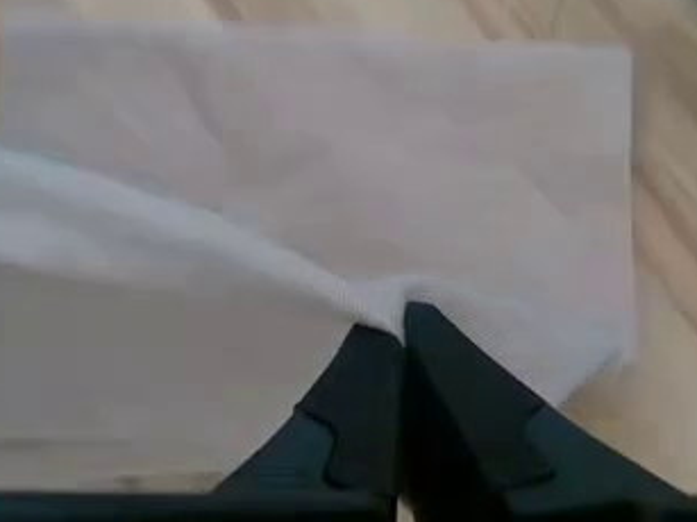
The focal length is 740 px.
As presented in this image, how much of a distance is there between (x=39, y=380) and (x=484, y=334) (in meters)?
0.142

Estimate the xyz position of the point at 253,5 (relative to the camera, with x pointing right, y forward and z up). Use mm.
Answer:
(-36, 272, 96)

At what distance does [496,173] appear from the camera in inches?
9.25

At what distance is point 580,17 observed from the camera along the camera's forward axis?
0.246m

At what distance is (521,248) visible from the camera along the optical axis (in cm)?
22.6

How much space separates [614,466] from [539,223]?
0.561ft

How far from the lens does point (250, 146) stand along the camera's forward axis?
254 mm

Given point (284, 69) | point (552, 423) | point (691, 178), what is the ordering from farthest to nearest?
point (284, 69)
point (691, 178)
point (552, 423)

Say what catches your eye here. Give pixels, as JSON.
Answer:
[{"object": "cloth", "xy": [284, 234]}]

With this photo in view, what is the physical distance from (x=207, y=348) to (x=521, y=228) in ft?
0.345

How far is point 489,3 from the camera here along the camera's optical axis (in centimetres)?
25.4

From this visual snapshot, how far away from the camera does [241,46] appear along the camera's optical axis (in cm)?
26.7

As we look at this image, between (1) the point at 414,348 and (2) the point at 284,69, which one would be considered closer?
(1) the point at 414,348

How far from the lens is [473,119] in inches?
9.53

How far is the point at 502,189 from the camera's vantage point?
233mm

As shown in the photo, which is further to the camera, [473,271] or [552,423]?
[473,271]

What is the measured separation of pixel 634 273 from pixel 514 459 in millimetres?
170

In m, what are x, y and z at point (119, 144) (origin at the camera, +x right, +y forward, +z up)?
(-0.083, 0.263, 0.043)
